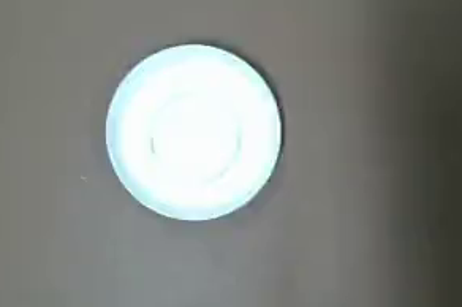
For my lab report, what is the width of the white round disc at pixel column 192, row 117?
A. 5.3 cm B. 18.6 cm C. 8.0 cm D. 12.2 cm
B
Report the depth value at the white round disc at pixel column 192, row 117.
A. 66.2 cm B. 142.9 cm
A
